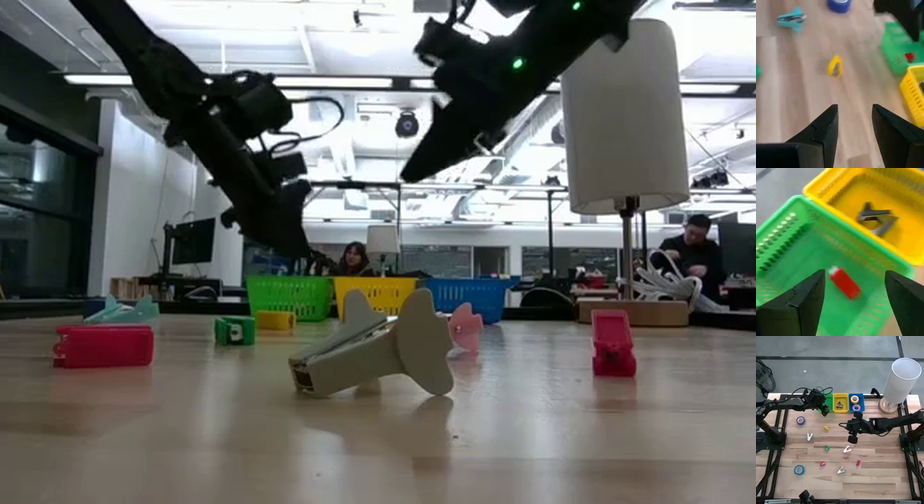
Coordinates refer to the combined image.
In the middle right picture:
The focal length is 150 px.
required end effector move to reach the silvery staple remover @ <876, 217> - Right: 3.4 cm, up: 3.2 cm, forward: 11.0 cm.
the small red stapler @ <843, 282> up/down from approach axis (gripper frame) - Down: 3.4 cm.
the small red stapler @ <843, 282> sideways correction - Left: 0.9 cm.
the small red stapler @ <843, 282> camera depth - 17.0 cm.
